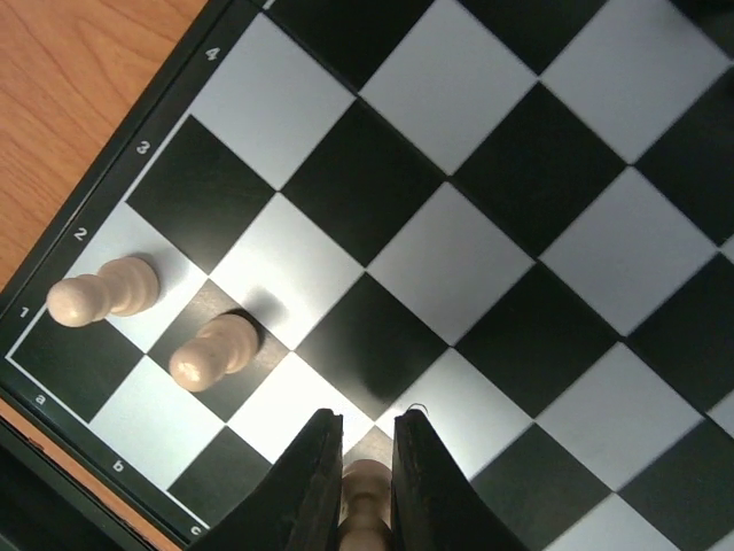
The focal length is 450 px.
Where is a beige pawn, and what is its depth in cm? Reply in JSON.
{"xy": [123, 289], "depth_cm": 11.6}
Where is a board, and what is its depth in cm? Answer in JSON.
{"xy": [460, 206], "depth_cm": 11.7}
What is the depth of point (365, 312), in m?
0.124
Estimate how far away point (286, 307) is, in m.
0.126
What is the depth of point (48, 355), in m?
0.136
